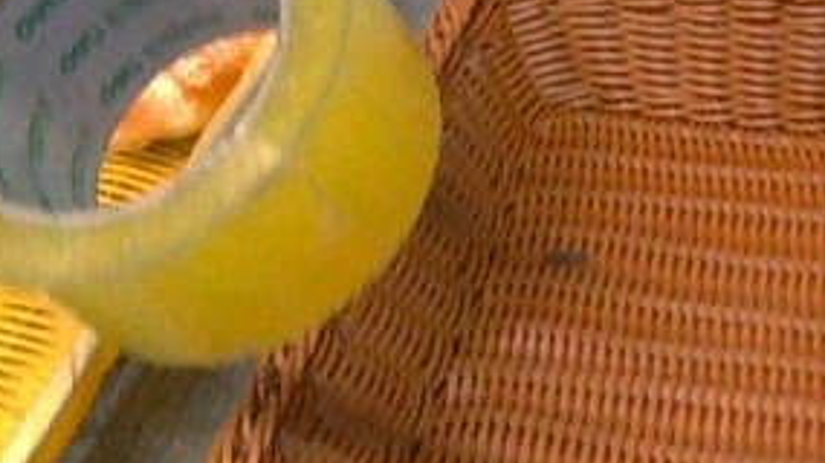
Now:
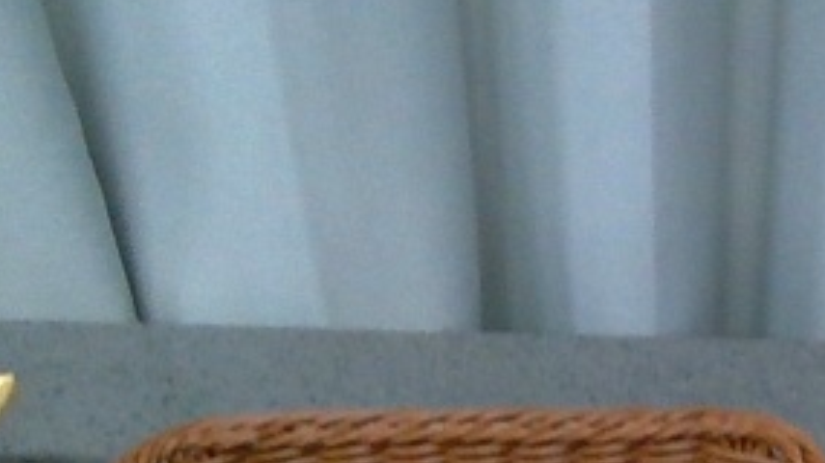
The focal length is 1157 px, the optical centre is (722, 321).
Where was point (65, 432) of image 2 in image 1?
out of view
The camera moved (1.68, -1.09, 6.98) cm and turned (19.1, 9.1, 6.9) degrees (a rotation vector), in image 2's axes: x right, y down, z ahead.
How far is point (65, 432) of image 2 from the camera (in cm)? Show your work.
Same point in image 1: out of view, so can't triangulate
Depth by eye ≈ 50.5 cm
